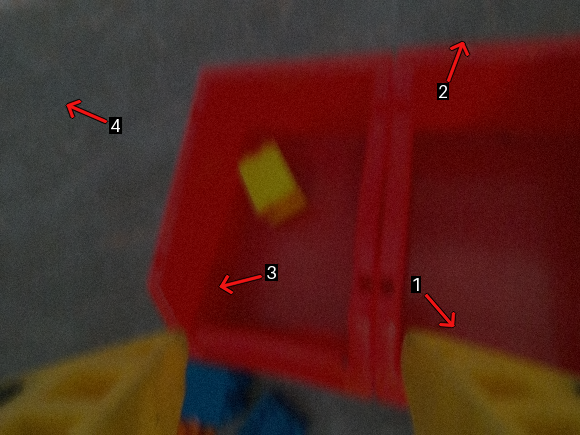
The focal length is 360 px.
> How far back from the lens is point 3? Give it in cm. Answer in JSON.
{"result_cm": 24.4}
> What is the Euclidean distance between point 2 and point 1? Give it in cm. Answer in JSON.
{"result_cm": 20.3}
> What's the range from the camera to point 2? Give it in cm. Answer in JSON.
{"result_cm": 26.2}
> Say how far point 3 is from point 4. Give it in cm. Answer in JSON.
{"result_cm": 29.4}
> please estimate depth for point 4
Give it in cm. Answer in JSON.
{"result_cm": 38.4}
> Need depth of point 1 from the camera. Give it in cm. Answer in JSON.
{"result_cm": 21.0}
